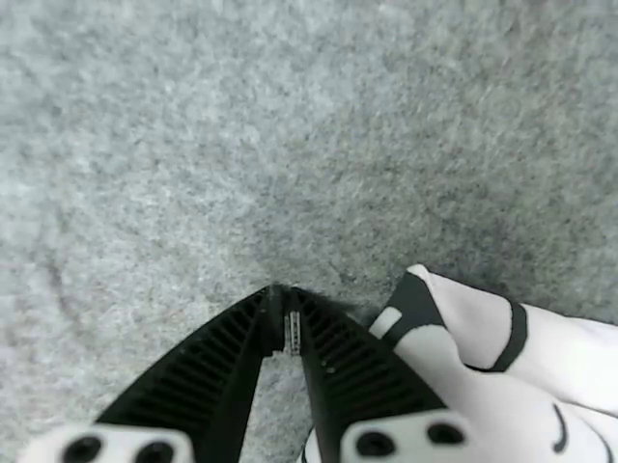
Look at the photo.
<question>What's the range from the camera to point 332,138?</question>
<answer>10.1cm</answer>
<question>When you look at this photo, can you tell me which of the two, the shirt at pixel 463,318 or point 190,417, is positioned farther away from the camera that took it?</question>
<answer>the shirt at pixel 463,318</answer>
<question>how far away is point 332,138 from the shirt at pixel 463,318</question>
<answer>5.3cm</answer>
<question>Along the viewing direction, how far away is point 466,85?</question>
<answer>9.8cm</answer>
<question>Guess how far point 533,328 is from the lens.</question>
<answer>10.7cm</answer>
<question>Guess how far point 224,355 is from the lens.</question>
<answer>9.7cm</answer>
